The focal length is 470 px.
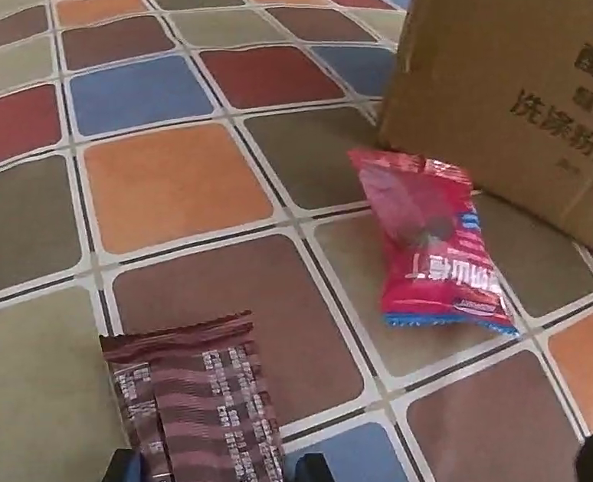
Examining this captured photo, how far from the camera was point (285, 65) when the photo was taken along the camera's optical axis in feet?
0.894

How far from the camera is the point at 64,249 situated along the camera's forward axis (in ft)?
0.509

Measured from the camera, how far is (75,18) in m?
0.300

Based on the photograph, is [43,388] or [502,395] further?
[502,395]

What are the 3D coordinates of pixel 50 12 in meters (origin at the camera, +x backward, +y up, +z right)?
(-0.309, 0.194, -0.181)

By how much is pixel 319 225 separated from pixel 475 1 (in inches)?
4.40

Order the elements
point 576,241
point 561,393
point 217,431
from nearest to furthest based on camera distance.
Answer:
point 217,431 < point 561,393 < point 576,241

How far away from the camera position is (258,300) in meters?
0.155

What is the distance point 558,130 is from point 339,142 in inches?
4.06

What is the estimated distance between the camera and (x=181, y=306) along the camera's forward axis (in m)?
0.148

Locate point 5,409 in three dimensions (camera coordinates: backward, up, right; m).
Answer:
(-0.112, -0.047, -0.085)

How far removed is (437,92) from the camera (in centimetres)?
19.2

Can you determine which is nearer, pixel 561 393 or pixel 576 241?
pixel 561 393

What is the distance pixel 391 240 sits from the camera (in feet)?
0.542

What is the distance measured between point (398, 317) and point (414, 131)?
0.102 meters

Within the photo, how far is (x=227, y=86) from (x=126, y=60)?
6.7 centimetres

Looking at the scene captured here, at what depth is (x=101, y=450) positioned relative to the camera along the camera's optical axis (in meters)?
0.111

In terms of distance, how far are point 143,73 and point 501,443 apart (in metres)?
0.246

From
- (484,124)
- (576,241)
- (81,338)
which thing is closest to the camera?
(81,338)

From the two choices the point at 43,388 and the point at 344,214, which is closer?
the point at 43,388

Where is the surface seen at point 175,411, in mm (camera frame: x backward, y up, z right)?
(-113, -44, -31)

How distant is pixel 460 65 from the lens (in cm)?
17.9
